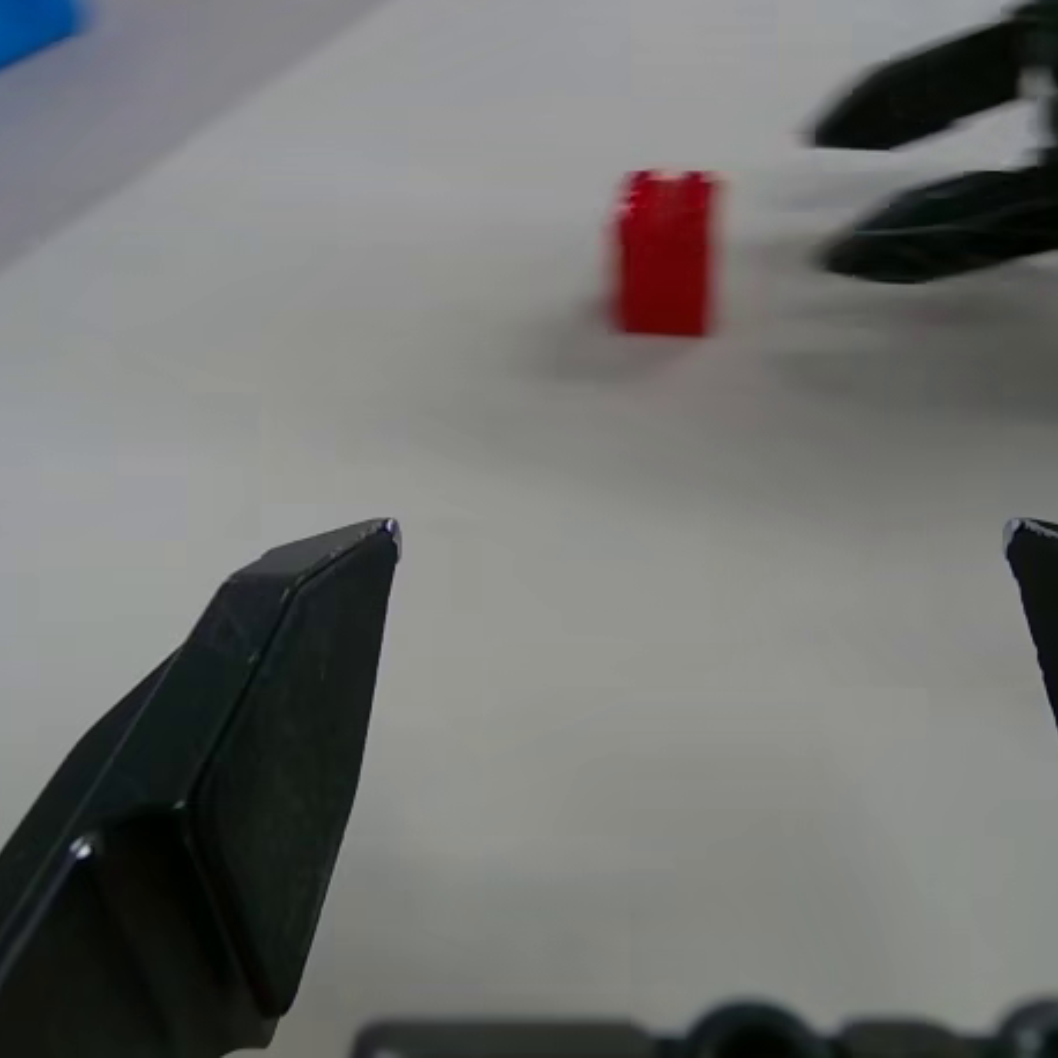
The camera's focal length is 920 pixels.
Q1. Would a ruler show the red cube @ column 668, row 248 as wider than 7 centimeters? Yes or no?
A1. No.

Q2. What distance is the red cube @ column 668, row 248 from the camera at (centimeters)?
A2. 25.9

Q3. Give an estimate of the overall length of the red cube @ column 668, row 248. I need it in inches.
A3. 1.9

